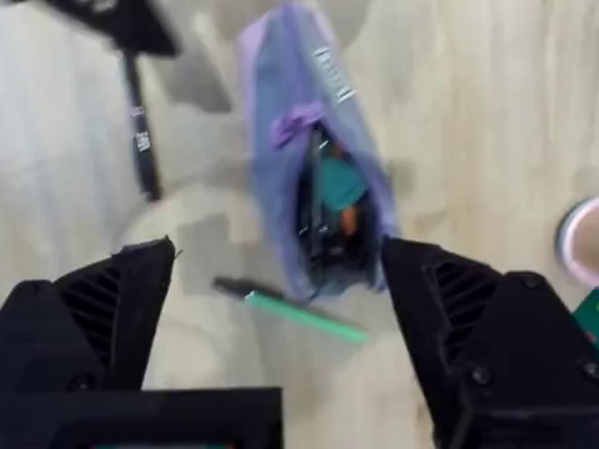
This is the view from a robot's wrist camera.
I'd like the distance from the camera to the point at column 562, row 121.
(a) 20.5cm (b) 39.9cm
b
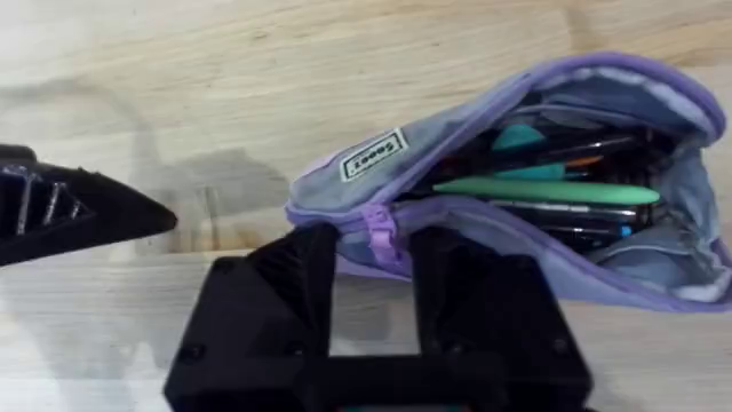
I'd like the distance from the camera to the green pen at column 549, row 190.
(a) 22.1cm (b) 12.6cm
a
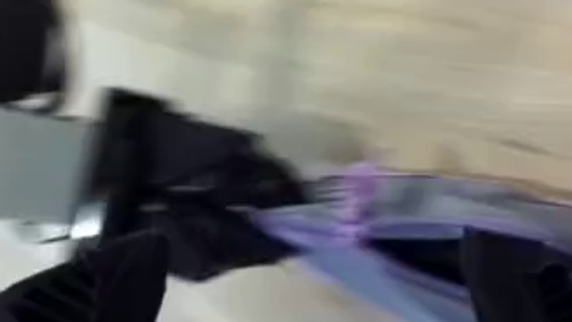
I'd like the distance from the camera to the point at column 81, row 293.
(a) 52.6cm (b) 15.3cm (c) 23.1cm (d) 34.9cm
b
